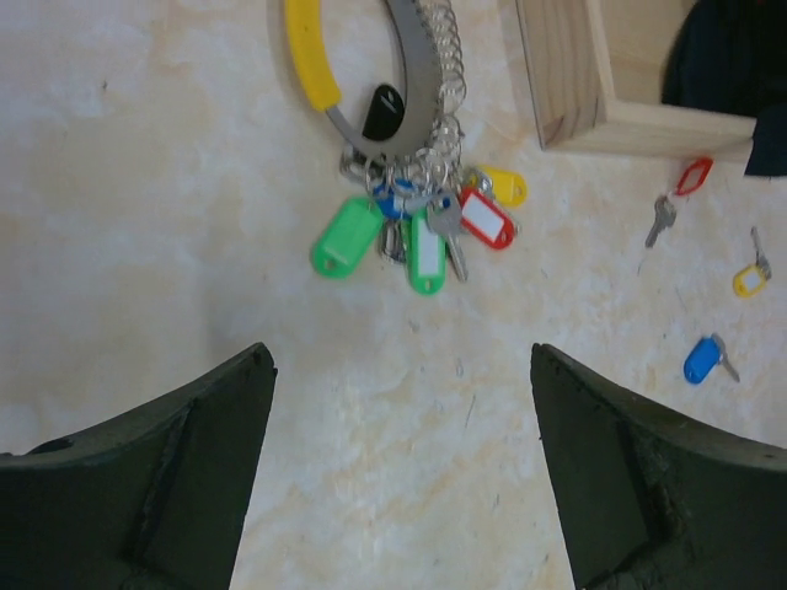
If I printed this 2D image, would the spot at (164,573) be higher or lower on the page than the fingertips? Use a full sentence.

In the 2D image, the spot at (164,573) appears lower than the fingertips.

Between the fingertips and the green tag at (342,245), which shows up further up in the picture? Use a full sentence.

The green tag at (342,245) is further up in the picture.

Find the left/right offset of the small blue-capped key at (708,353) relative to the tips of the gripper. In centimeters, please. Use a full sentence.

The sideways correction needed to align the end effector with the small blue-capped key at (708,353) is 25 cm to the right.

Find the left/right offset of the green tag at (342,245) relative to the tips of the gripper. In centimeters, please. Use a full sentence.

The sideways correction needed to align the end effector with the green tag at (342,245) is 3 cm to the left.

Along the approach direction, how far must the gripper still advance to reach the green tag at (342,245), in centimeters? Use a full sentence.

Depth-wise, along the approach, the green tag at (342,245) lies in front of the fingers by 9 cm.

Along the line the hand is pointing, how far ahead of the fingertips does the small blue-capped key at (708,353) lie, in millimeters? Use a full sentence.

In the pointing direction, the distance still to close between the jaws and the small blue-capped key at (708,353) is 133 mm.

